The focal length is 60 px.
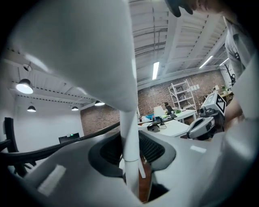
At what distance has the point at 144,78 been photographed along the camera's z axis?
12.516 feet

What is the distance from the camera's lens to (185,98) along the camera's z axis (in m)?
2.667

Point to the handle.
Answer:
[129,120]

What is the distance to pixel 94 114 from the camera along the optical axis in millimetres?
4630

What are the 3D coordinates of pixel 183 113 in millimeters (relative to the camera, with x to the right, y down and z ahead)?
(1413, 296, 1304)

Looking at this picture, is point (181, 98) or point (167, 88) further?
point (167, 88)

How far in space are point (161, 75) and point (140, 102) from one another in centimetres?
204.5

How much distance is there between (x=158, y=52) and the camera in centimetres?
186.4

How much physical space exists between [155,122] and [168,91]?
329.1 cm

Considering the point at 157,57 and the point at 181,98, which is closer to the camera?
the point at 157,57

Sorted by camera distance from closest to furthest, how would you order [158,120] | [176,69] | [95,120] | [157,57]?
1. [158,120]
2. [157,57]
3. [176,69]
4. [95,120]

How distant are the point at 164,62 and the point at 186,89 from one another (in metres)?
2.322

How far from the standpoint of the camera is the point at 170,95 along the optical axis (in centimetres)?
331.2

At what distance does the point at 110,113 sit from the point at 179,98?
441.4 centimetres

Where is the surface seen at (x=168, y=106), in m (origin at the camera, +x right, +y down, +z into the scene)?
(1.765, 0.232, 2.510)

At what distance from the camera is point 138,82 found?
134.96 inches

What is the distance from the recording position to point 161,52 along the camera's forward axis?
6.127 ft

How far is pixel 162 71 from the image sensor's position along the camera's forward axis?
2.884m
